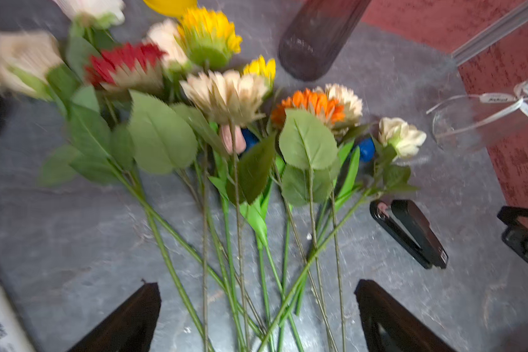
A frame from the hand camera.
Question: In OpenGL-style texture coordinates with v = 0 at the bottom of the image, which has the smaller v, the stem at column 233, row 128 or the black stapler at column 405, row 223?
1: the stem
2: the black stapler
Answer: 2

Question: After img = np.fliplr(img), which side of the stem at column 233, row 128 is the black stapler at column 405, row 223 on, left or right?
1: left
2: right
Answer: 1

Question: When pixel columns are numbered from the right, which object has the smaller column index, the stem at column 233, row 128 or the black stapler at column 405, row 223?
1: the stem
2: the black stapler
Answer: 2

